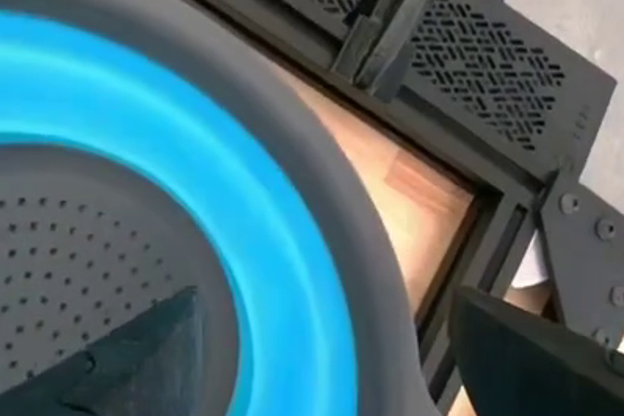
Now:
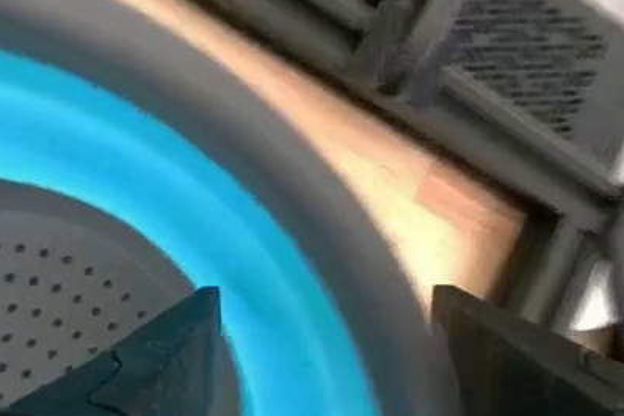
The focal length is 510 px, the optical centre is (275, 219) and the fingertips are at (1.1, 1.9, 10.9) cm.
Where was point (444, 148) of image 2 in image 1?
[408, 137]
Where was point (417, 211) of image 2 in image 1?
[387, 189]
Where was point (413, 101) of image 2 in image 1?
[379, 93]
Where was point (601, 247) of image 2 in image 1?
[535, 220]
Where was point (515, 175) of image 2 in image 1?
[466, 161]
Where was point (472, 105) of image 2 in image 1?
[435, 104]
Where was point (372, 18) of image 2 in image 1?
[351, 31]
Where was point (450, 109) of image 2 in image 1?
[413, 103]
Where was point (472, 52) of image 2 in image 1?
[444, 76]
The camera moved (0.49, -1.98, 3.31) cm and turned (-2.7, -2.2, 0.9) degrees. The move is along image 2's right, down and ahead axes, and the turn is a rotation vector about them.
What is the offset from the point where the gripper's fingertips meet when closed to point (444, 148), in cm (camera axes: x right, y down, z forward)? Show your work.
Match in image 1: (408, 137)
Lens distortion: small
Without the rotation = (408, 137) rotated by (2.7, 2.2, -0.9) degrees = (429, 109)
Shift in y = 109 − 148 = -39 px
Pixels from centre = 109 − 219 = -110 px
Depth = (focal length × move down − pixels from centre × move ahead) ÷ shift = (510 × (-1.98) − (-110) × 3.31) ÷ (-39) = (-1009.8 − (-364.1)) ÷ (-39) = -645.7 ÷ (-39) = 16.6 cm
Right of the camera = (x − centre x) × depth ÷ focal length = (444 − 275) × 16.6 ÷ 510 = 5.5 cm
Down from the camera = (y − centre y) × depth ÷ focal length = (148 − 219) × 16.6 ÷ 510 = -2.3 cm
From the fingertips = (right, down, depth) − fingertips = (5.5, -2.3, 16.6) − (1.1, 1.9, 10.9) = (4.4, -4.2, 5.7) cm
Between the fingers? no
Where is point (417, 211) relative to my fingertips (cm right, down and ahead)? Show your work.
Match in image 1: (387, 189)
Lens distortion: small
Without the rotation = (387, 189) rotated by (2.7, 2.2, -0.9) degrees = (408, 162)
Shift in y = 162 − 211 = -49 px
Pixels from centre = 162 − 219 = -57 px
Depth = (focal length × move down − pixels from centre × move ahead) ÷ shift = (510 × (-1.98) − (-57) × 3.31) ÷ (-49) = (-1009.8 − (-188.67)) ÷ (-49) = -821.13 ÷ (-49) = 16.8 cm
Right of the camera = (x − centre x) × depth ÷ focal length = (417 − 275) × 16.8 ÷ 510 = 4.7 cm
Down from the camera = (y − centre y) × depth ÷ focal length = (211 − 219) × 16.8 ÷ 510 = -0.3 cm
From the fingertips = (right, down, depth) − fingertips = (4.7, -0.3, 16.8) − (1.1, 1.9, 10.9) = (3.6, -2.2, 5.9) cm
Between the fingers? no
